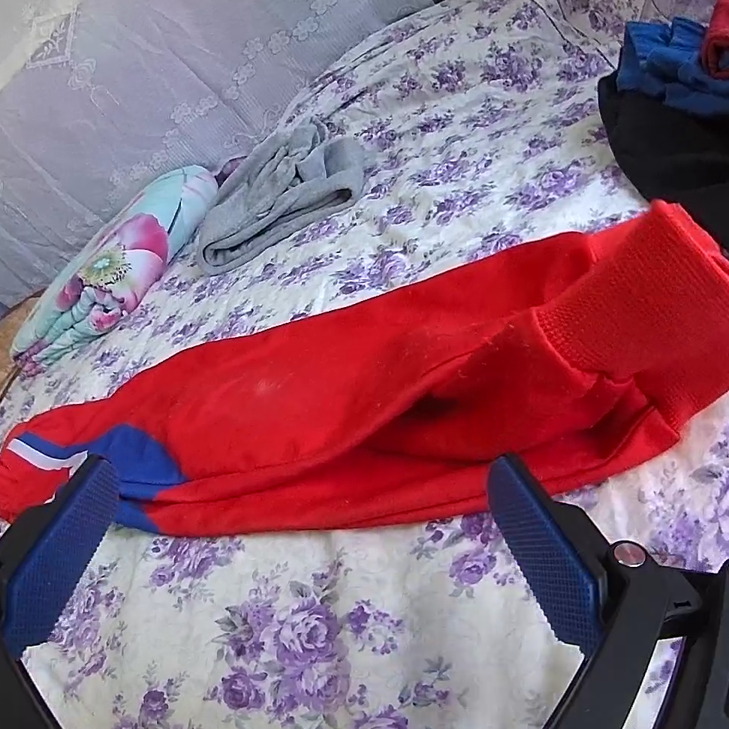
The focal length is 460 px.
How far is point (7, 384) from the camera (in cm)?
88.2
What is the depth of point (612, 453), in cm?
12.7
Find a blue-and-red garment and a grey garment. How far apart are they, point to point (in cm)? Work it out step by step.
Blue-and-red garment: at (573, 353), depth: about 11.0 cm
Grey garment: at (299, 176), depth: about 58.2 cm
Offset in the image plane: about 21.9 cm
Depth offset = 58.2 - 11.0 = 47.2 cm
Distance = sqrt(offset in the image plane^2 + depth offset^2) = sqrt(21.9^2 + 47.2^2) = 52.0 cm
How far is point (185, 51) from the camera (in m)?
0.804
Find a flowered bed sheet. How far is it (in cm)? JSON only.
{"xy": [395, 658], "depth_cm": 12.5}
